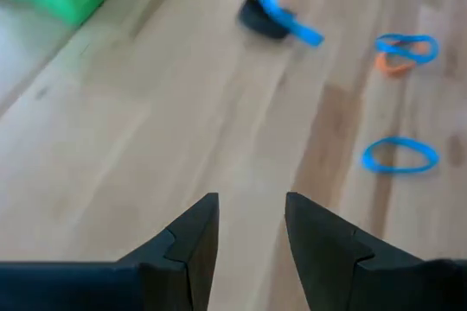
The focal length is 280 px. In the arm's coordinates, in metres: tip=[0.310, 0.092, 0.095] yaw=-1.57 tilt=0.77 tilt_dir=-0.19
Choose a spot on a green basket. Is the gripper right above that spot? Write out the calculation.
Green basket: pixel (75, 17)
Where the gripper would land: (219, 240)
Gap right in the picture ≈ -0.126 m
Gap up in the picture ≈ 0.172 m
Picture right, in the arm's axes = (cos(yaw), sin(yaw)) = (cos(-1.57), sin(-1.57)) = (0.001, -1.000)
Picture up, in the arm's axes = (-sin(yaw), cos(yaw)) = (1.000, 0.001)
Move = gap right * picture right + gap up * picture up = -0.126 * (0.001, -1.000) + 0.172 * (1.000, 0.001) = (0.172, 0.126) m
Target = tip + move = (0.310, 0.092) + (0.172, 0.126) = (0.482, 0.218) m
Length of the move = sqrt(0.172^2 + 0.126^2) = 0.213 m
Lined up (within 0.02 m)? 0.213 >= 0.02, so no
